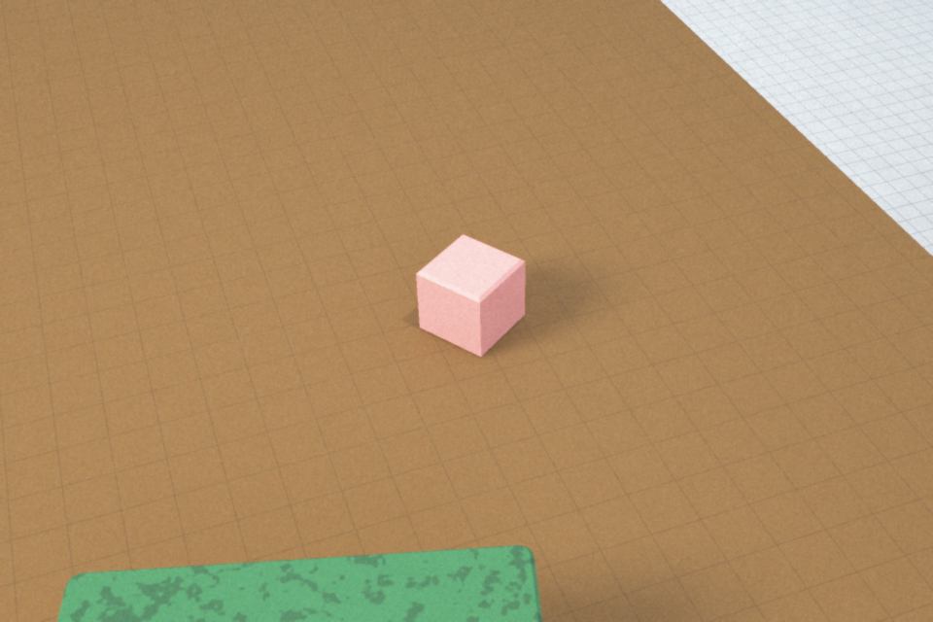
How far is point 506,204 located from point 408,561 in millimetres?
188

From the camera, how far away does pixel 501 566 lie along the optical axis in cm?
26.5

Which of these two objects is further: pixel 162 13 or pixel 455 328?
pixel 162 13

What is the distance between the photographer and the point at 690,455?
0.33m

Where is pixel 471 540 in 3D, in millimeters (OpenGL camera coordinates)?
(1, -61, -313)

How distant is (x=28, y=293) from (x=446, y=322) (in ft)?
0.47

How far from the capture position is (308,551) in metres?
0.31

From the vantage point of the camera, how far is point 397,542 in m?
0.31

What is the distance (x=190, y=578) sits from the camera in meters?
0.26

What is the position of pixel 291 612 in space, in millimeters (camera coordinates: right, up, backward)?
(-38, -66, -257)

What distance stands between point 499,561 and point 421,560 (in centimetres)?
1.8

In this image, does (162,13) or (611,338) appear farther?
(162,13)

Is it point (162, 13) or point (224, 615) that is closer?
point (224, 615)

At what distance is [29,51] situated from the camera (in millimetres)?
521

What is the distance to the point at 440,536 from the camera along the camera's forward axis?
314 mm

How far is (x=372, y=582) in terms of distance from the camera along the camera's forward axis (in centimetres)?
26.2

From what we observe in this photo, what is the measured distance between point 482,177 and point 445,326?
9.2 cm
